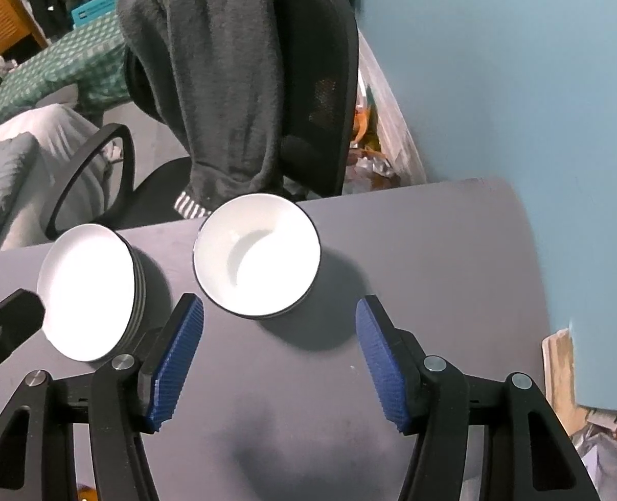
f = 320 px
Who's farther from the camera here, pixel <103, 348> or the grey towel near <211, 61>?

Probably the grey towel near <211, 61>.

Which one is more distant from the lens: pixel <43, 293> or pixel <458, 50>?

That would be pixel <458, 50>.

What's the range from the camera to the black office chair near <319, 86>?

Somewhere near 33.5 cm.

Kindly provide the distance between the black office chair near <319, 86> and pixel <458, 50>.

27.0 cm

Which one is more distant from the lens: pixel <528, 62> or pixel <165, 23>?

Pixel <165, 23> is the farther one.

Need the farther of pixel <402, 61> and the grey table near <420, 260> from the camera.

That would be pixel <402, 61>.

At what distance from the camera does pixel <291, 325> appear?

Around 33.2 cm.

